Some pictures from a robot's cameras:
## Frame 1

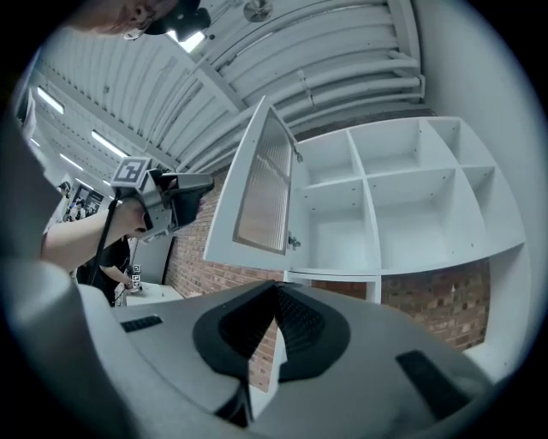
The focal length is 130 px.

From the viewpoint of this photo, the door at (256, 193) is 328 millimetres away.
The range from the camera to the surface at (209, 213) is 1465 millimetres.
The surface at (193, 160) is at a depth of 2160 millimetres.
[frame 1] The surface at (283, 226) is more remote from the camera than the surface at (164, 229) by 240 millimetres.
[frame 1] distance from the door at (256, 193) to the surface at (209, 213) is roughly 1358 millimetres
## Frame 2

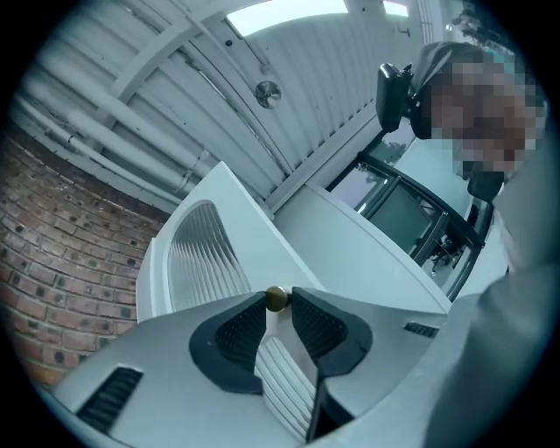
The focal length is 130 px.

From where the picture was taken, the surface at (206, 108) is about 811 millimetres away.
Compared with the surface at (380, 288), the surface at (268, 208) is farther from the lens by 686 millimetres.
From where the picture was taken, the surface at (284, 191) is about 1744 millimetres away.
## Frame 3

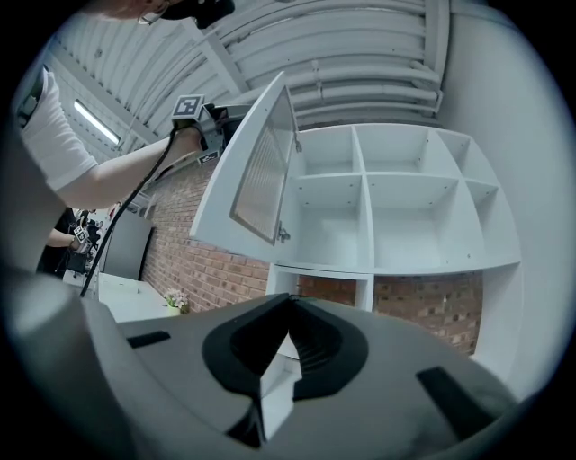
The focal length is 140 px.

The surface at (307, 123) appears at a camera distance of 1145 millimetres.
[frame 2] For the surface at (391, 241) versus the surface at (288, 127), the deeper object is the surface at (288, 127).
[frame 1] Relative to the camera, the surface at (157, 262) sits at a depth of 1490 millimetres.
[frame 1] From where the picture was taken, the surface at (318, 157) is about 714 millimetres away.
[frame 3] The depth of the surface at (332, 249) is 601 millimetres.
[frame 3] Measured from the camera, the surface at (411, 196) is 460 millimetres away.
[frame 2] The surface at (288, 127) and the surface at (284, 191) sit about 793 millimetres from each other.
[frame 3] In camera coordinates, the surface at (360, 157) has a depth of 438 millimetres.
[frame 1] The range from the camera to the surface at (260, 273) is 827 millimetres.
